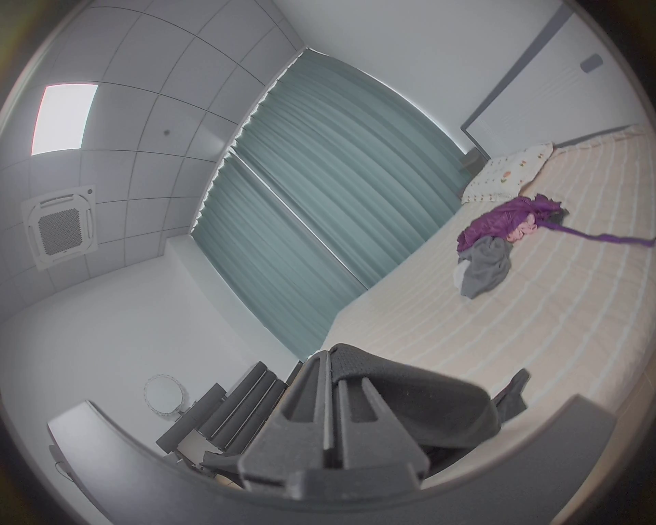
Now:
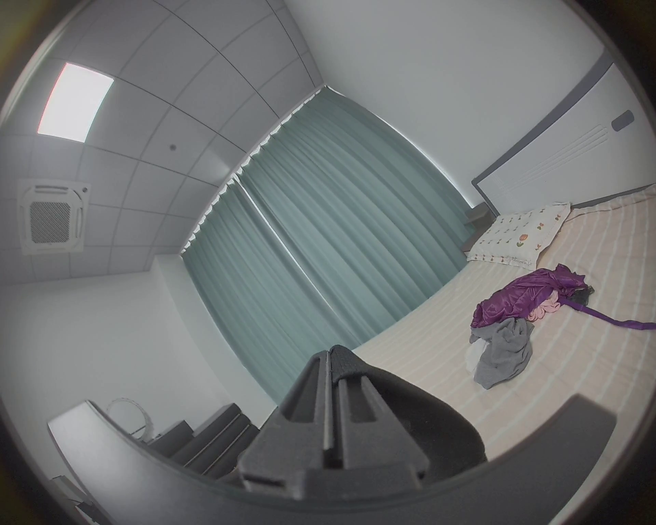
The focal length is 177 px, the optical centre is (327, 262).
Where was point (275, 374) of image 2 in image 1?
[294, 329]
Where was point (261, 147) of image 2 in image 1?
[252, 116]
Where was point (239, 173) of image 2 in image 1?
[234, 146]
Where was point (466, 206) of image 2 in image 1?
[459, 152]
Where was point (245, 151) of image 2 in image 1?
[237, 124]
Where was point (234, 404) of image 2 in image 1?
[260, 362]
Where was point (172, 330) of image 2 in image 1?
[194, 305]
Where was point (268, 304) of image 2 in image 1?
[280, 264]
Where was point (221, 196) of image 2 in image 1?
[220, 170]
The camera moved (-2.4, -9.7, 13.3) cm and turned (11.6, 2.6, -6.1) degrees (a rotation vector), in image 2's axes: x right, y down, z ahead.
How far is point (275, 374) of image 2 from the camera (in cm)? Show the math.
In image 1: (294, 329)
Lens distortion: too large to triangulate
Depth by eye: about 201.2 cm
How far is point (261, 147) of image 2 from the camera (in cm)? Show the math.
In image 1: (252, 116)
Lens distortion: too large to triangulate
Depth by eye: about 193.2 cm
